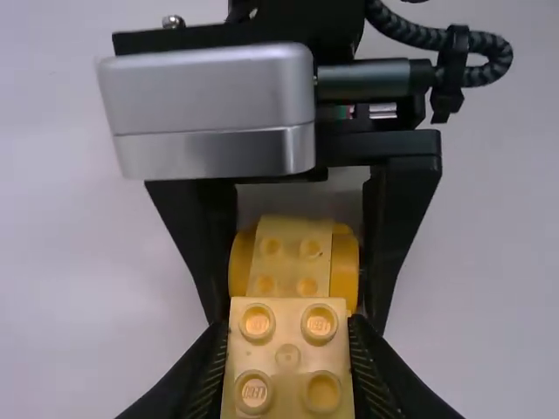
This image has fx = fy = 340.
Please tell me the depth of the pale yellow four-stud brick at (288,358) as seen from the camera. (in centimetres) 8.6 centimetres
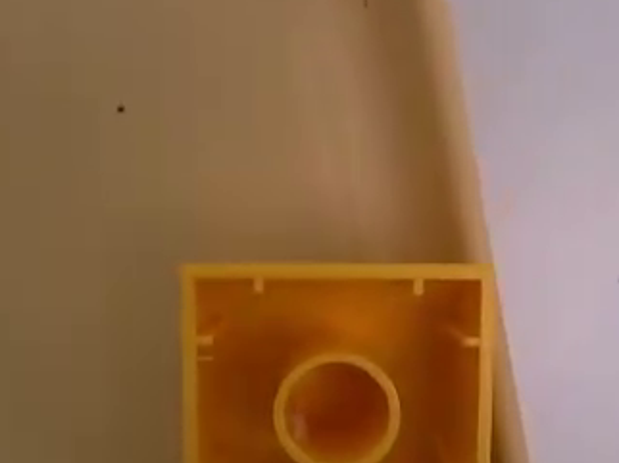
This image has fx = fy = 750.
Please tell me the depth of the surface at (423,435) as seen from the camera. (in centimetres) 8.4 centimetres
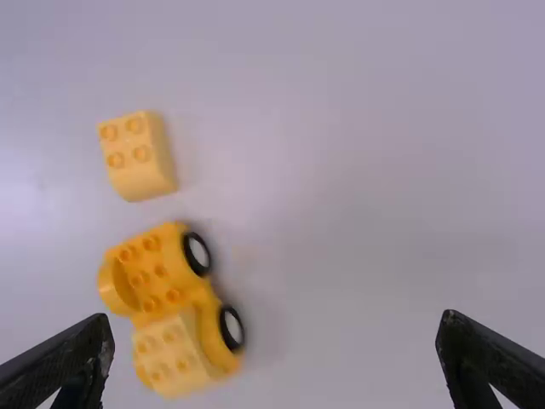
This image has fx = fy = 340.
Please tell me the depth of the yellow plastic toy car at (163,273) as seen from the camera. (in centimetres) 18.8 centimetres
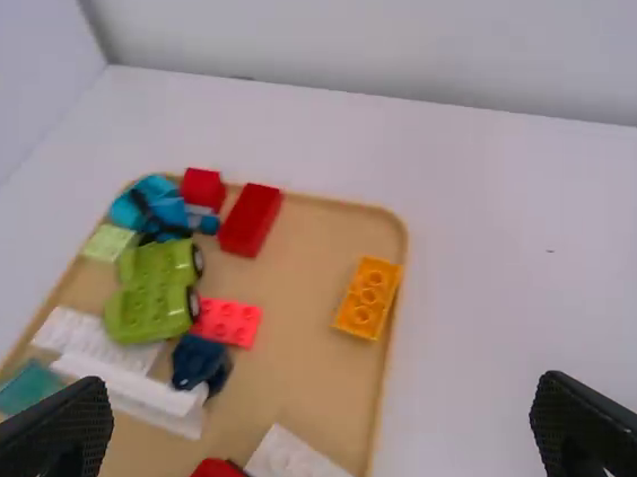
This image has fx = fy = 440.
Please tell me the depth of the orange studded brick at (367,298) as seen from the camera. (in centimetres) 32.4 centimetres
